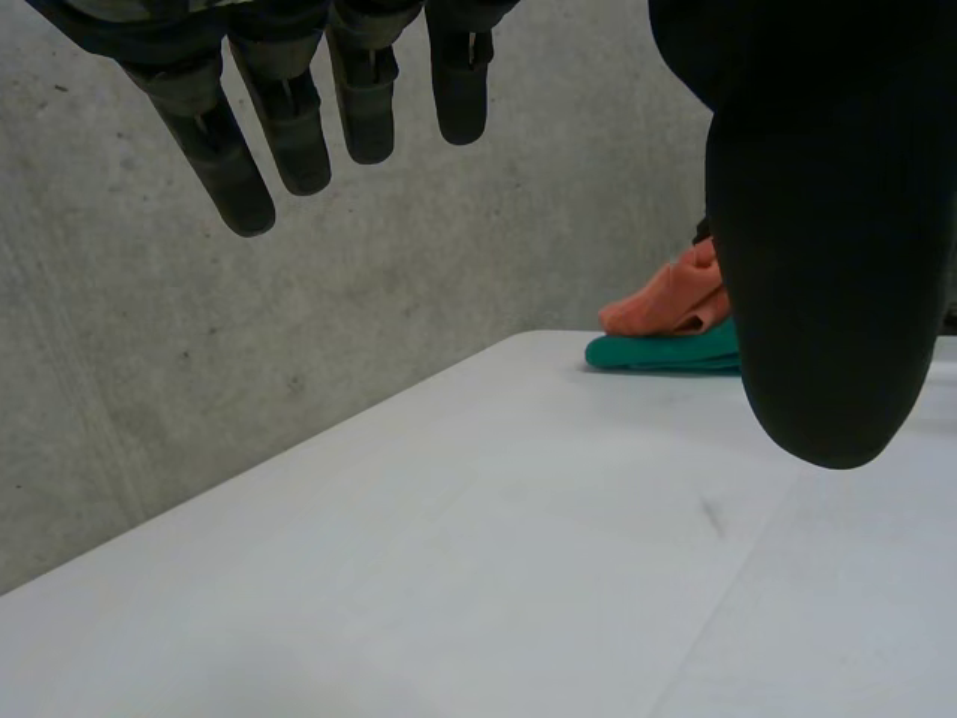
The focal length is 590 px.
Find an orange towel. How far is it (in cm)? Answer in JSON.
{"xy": [682, 302], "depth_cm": 65.0}
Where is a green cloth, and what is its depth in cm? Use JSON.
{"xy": [709, 352], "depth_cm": 63.8}
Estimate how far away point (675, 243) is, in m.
1.460
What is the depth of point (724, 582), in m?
0.350
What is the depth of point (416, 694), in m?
0.317
